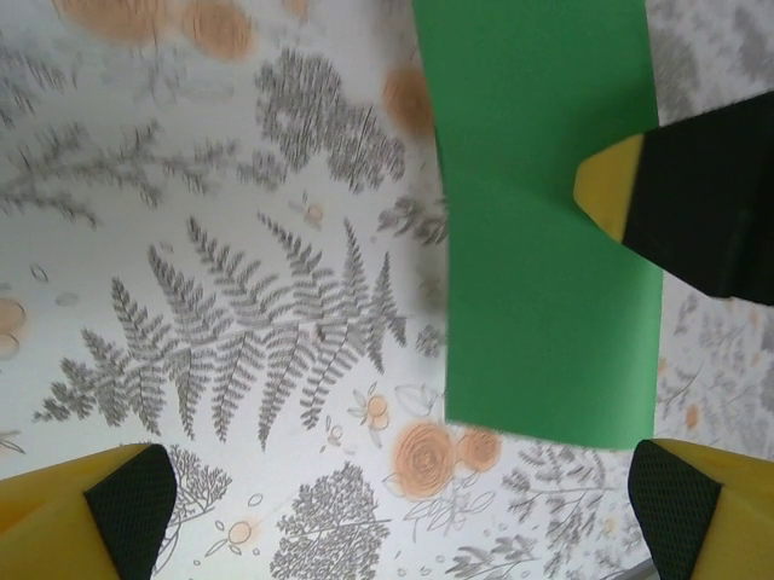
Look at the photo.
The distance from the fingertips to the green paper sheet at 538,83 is 16.6 centimetres.
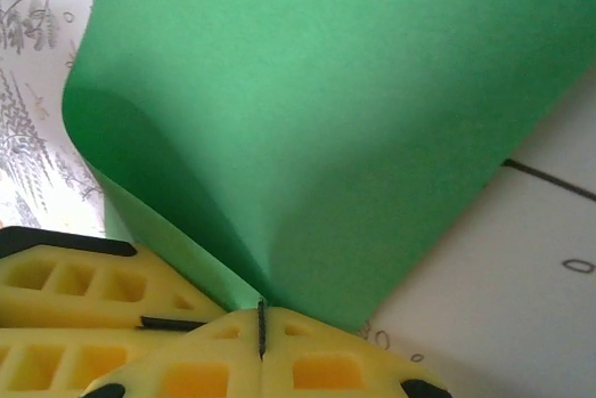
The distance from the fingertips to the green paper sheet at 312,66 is 5.7 centimetres.
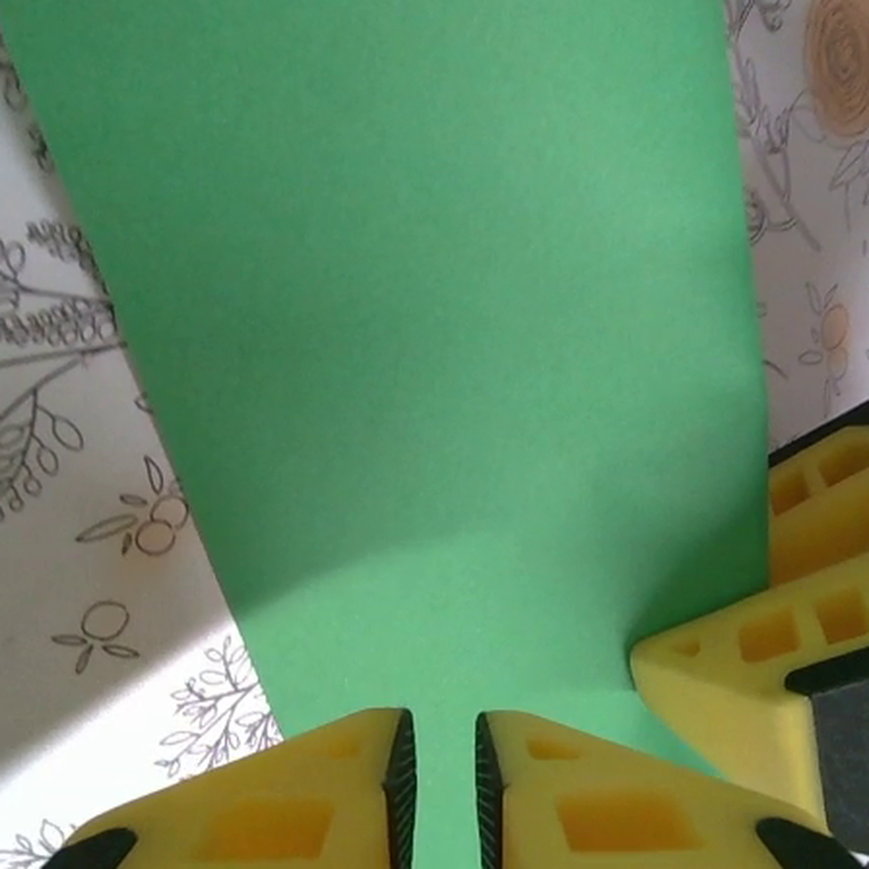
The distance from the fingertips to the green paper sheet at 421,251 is 6.7 centimetres.
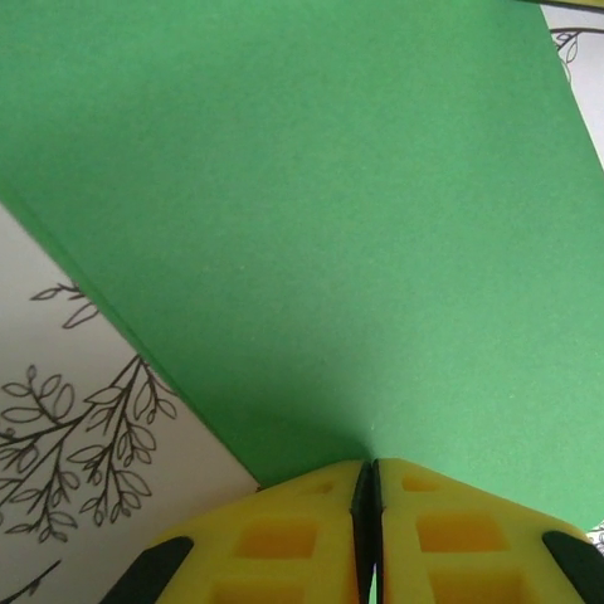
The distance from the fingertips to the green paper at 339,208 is 5.2 centimetres.
